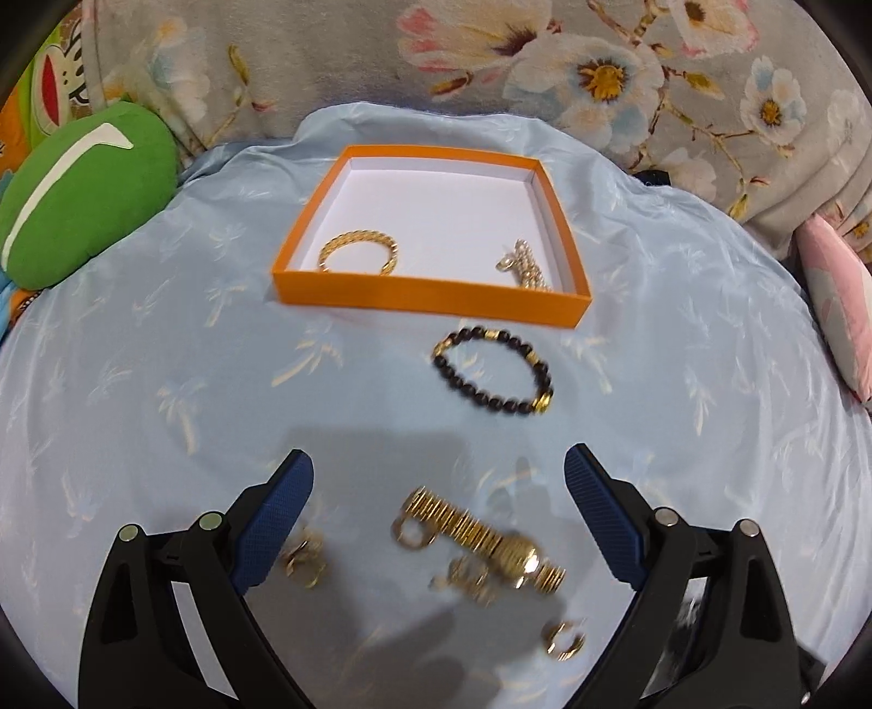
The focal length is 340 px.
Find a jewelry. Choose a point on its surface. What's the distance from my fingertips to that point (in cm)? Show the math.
Where the fingertips would meet: at (435, 441), depth ≈ 13.1 cm
Jewelry: at (483, 397), depth ≈ 17.2 cm
Forward = object depth - fingertip depth = 17.2 - 13.1 = 4.1 cm
Right of the fingertips ≈ 2.5 cm
Down from the fingertips ≈ -1.2 cm
Distance = sqrt(forward^2 + right^2 + down^2) = sqrt(4.1^2 + 2.5^2 + (-1.2)^2) = 4.9 cm
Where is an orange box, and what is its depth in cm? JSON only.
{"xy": [446, 205], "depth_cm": 29.0}
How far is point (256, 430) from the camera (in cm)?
15.0
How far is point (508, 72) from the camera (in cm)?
29.9
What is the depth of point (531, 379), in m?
0.186
